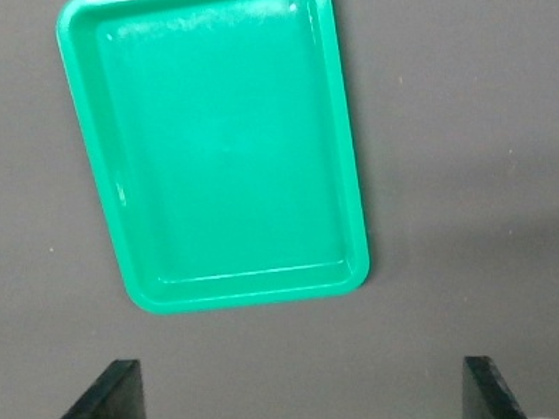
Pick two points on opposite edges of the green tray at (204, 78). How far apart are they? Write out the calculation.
True size ~ 26.1 cm
Opposite edges: (91, 159), (349, 122)
Size in pixels = sqrt((349 - 91)**2 + (159 - 122)**2) = 261 px
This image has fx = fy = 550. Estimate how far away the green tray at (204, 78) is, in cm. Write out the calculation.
Distance = focal length * true size / size in pixels = 550 * 26.1 / 261 = 55.0 cm
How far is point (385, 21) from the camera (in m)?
0.527
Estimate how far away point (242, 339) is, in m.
0.631
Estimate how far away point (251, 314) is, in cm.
62.1
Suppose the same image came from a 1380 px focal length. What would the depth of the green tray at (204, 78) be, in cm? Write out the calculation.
Distance = focal length * true size / size in pixels = 1380 * 26.1 / 261 = 138.0 cm
